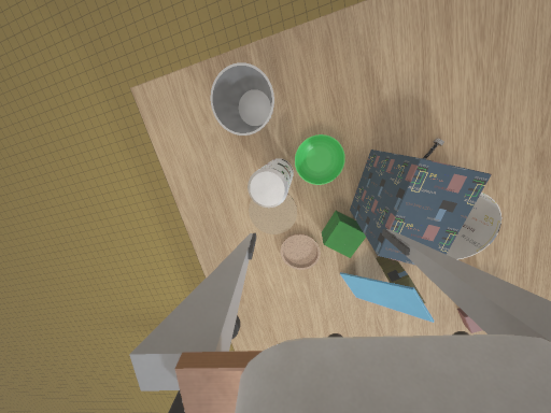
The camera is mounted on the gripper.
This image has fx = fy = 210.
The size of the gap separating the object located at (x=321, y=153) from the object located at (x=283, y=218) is 5 centimeters.
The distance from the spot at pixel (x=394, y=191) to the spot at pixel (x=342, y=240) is 14 centimeters.
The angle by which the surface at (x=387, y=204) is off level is 90 degrees.
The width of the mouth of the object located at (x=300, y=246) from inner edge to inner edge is 7 centimeters.
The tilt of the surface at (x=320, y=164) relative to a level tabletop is 0 degrees.
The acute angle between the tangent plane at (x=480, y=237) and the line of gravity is 3 degrees.
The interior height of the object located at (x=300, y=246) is 1 centimeter.
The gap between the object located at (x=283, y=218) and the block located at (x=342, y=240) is 6 centimeters.
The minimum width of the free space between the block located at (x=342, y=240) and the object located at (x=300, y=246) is 2 centimeters.
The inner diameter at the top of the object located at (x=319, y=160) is 8 centimeters.
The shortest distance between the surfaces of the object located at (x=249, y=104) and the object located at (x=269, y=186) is 5 centimeters.
